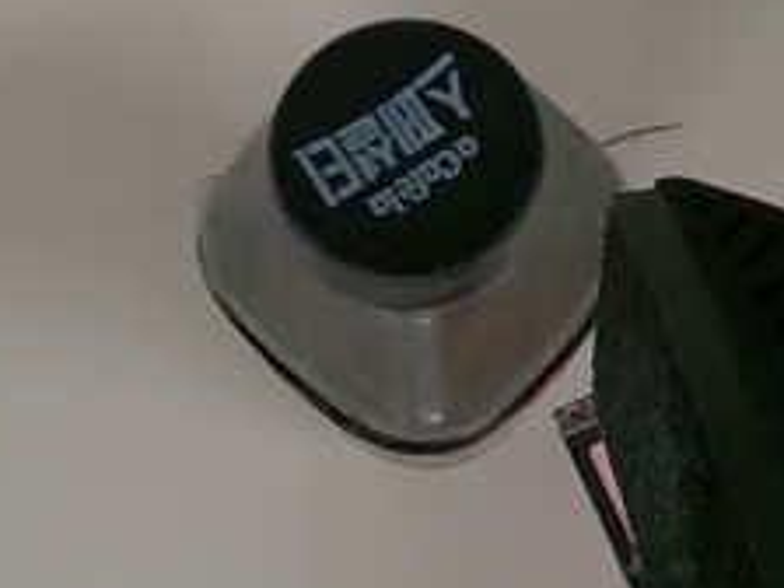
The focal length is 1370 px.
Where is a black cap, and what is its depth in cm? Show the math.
Location: (404, 138)
Opposite edges: (271, 148), (540, 148)
Apparent span = 540 - 271 = 269 px
Real span ≈ 3.8 cm
Depth = focal length * real span / apparent span = 1370 * 3.8 / 269 = 19.4 cm
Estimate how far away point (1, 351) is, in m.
0.358
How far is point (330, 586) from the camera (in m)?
0.331
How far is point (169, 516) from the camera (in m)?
0.340
